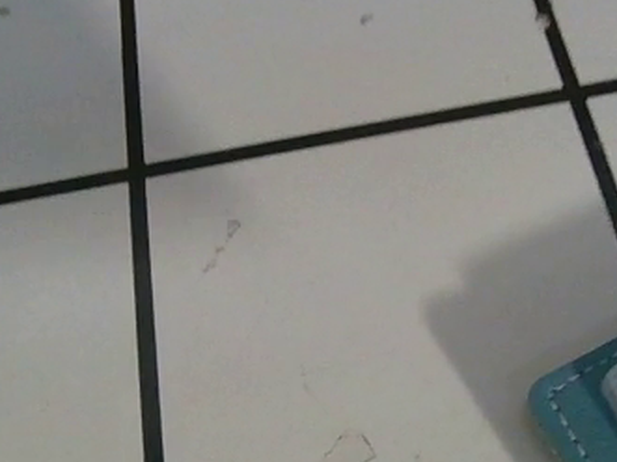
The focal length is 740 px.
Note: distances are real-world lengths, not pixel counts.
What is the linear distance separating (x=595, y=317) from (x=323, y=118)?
73 millimetres

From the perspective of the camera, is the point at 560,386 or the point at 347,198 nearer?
the point at 560,386

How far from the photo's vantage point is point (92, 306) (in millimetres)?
155

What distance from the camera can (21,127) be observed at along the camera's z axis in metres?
0.178

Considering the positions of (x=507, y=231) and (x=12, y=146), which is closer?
(x=507, y=231)

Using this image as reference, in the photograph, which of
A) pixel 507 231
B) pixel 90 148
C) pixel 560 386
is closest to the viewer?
pixel 560 386

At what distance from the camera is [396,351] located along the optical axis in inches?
5.63

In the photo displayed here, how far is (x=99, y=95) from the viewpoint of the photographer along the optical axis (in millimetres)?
179

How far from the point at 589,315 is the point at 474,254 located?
2.6cm

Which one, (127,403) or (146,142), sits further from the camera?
(146,142)

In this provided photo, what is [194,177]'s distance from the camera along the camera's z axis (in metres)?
0.166

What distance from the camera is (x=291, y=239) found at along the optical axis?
0.157 meters

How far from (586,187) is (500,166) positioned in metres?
0.018

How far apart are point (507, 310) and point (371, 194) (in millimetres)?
38

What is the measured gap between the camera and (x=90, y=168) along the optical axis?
0.170 m

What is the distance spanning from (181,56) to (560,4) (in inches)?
3.59

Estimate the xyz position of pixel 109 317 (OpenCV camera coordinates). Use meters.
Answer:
(-0.041, 0.018, 0.153)

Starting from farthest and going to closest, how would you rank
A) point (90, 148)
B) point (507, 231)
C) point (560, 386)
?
point (90, 148) → point (507, 231) → point (560, 386)

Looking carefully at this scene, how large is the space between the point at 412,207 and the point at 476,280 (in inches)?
0.82

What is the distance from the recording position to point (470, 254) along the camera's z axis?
150 millimetres

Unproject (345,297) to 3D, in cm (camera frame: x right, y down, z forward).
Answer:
(0.8, 1.4, 14.9)

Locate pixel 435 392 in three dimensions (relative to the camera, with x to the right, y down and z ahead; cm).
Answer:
(2.4, 3.1, 13.9)

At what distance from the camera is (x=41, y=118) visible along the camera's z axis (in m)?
0.178
